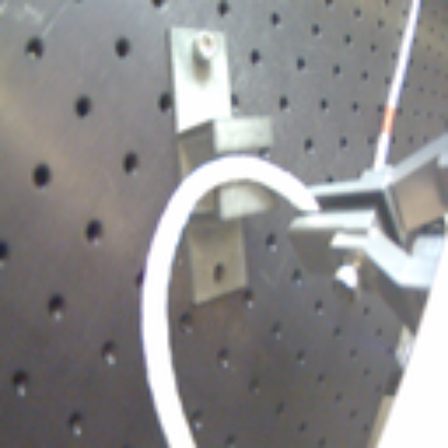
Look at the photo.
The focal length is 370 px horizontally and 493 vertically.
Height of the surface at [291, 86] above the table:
0.0 centimetres
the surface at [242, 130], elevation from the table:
2.7 centimetres
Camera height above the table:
12.8 centimetres
